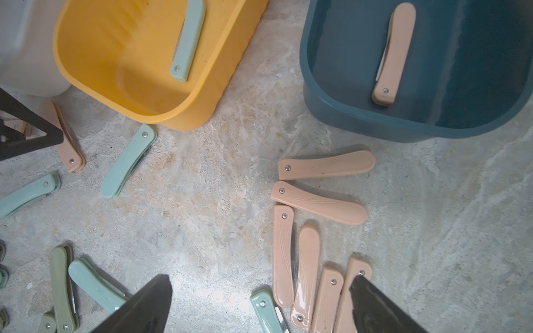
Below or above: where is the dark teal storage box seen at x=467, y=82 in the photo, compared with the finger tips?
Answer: above
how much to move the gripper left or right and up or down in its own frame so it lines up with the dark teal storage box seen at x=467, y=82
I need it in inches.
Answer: 7.6 in to the right, 3.2 in up
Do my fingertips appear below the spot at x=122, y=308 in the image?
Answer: no
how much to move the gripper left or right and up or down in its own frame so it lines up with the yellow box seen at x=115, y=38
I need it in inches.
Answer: 6.9 in to the left, 4.9 in up
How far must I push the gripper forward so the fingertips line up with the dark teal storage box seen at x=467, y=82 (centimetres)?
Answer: 13.1 cm
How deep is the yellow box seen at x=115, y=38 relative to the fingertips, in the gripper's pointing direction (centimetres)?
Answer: 20.6 cm
